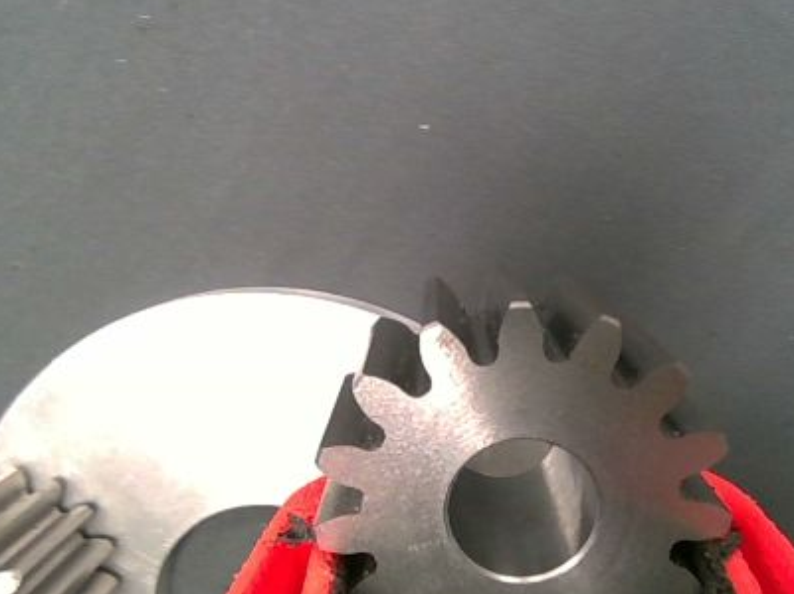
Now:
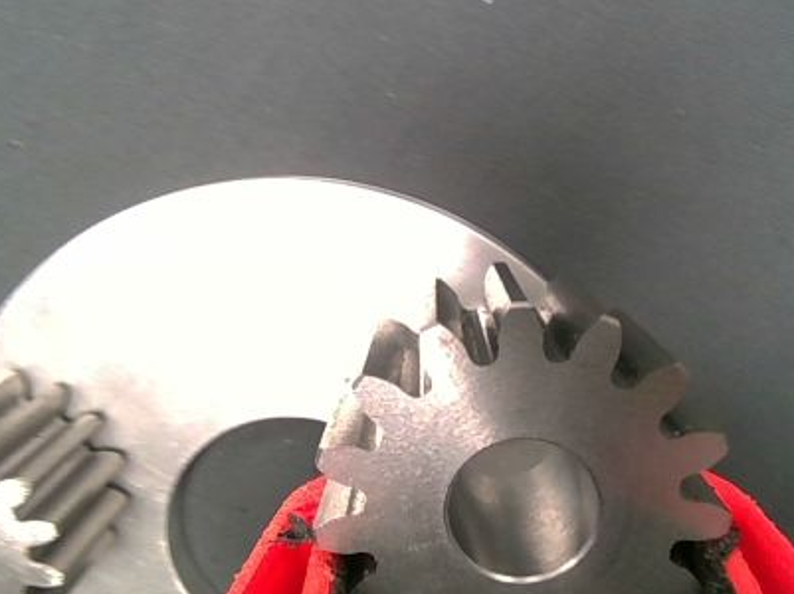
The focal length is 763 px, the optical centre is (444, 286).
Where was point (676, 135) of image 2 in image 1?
[605, 238]
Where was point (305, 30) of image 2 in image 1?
[266, 159]
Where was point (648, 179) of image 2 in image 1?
[581, 278]
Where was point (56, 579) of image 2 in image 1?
out of view
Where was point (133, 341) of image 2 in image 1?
[120, 439]
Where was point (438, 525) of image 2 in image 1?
moved
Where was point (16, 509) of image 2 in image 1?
out of view
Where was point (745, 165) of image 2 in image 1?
[671, 263]
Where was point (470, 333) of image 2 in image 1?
on the gripper
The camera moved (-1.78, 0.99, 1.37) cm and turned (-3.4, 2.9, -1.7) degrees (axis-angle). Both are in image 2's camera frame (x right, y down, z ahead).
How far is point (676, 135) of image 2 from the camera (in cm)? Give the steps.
Match in image 1: (605, 238)
Lens distortion: small
With the camera's turn undone = (605, 238) rotated by (3.4, -2.9, 1.7) degrees = (568, 197)
Disparity in x = 568 - 676 = -108 px
Pixels from centre = 568 - 444 = 124 px
Depth = (focal length * move right - pixels from centre * move ahead) / disparity = (763 * (-1.78) - 124 * 1.37) / (-108) = (-1358.14 - 169.88) / (-108) = -1528.02 / (-108) = 14.1 cm
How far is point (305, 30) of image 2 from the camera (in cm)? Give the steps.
Match in image 1: (266, 159)
Lens distortion: small
With the camera's turn undone = (266, 159) rotated by (3.4, -2.9, 1.7) degrees = (227, 104)
Disparity in x = 227 - 305 = -78 px
Pixels from centre = 227 - 444 = -217 px
Depth = (focal length * move right - pixels from centre * move ahead) / disparity = (763 * (-1.78) - (-217) * 1.37) / (-78) = (-1358.14 - (-297.29)) / (-78) = -1060.85 / (-78) = 13.6 cm
